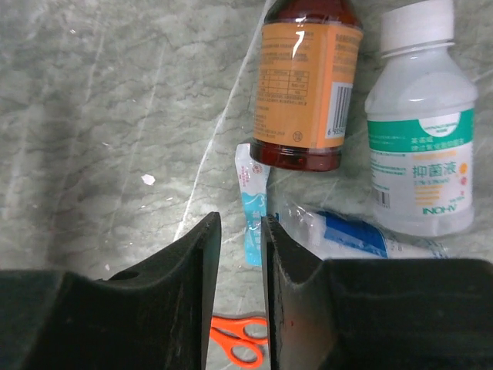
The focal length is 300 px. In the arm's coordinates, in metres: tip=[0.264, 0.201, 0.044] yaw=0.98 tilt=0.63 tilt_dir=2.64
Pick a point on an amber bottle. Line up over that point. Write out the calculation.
Amber bottle: at (310, 36)
Where the gripper would land: (249, 201)
Gap right in the picture: about 0.026 m
Gap up in the picture: about 0.080 m
Picture right, in the arm's axes = (cos(yaw), sin(yaw)) = (cos(0.98), sin(0.98)) = (0.557, 0.830)
Picture up, in the arm's axes = (-sin(yaw), cos(yaw)) = (-0.830, 0.557)
Move = gap right * picture right + gap up * picture up = 0.026 * (0.557, 0.830) + 0.080 * (-0.830, 0.557) = (-0.052, 0.066) m
Goal = tip + move = (0.264, 0.201) + (-0.052, 0.066) = (0.212, 0.267) m
Distance to move = sqrt((-0.052)^2 + 0.066^2) = 0.084 m
Lined up to begin with (within 0.02 m)? 0.084 >= 0.02, so no
